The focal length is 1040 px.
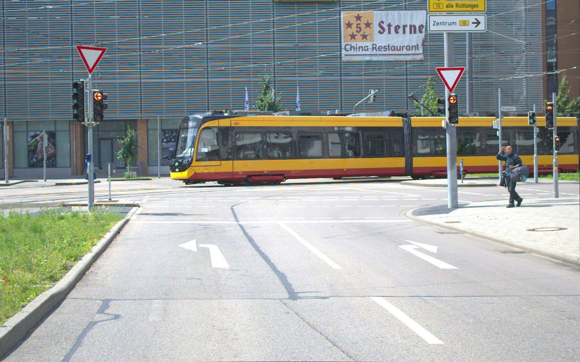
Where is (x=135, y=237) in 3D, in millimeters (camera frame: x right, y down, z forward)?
(-2866, 1119, 19381)

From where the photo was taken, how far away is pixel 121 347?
841 cm

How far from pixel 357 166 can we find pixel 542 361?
4378 centimetres

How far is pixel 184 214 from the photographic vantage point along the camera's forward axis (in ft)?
86.1

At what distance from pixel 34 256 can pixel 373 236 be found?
7624 millimetres

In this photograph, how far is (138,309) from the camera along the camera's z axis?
34.9 feet

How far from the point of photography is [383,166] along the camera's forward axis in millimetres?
52872

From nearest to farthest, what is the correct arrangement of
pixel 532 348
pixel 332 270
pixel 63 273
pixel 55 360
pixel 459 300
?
1. pixel 55 360
2. pixel 532 348
3. pixel 459 300
4. pixel 63 273
5. pixel 332 270

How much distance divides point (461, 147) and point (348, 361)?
158ft

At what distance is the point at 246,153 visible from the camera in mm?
48693

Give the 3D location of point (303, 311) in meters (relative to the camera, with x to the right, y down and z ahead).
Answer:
(0.16, 1.36, 10.60)

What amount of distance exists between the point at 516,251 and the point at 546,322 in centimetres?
755

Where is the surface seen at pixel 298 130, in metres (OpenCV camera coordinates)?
(0.51, -2.24, 49.94)

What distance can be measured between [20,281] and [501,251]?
8.69 meters

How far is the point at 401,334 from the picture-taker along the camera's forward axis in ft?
29.9

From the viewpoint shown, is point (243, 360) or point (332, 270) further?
point (332, 270)

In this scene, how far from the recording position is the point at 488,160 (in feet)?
182

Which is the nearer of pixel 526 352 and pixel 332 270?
pixel 526 352

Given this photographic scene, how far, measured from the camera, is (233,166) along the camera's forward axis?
4825cm

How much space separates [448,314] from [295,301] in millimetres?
1722

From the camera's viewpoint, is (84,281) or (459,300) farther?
(84,281)

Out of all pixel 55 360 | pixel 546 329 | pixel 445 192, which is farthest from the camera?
pixel 445 192

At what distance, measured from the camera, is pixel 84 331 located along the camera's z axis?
911cm
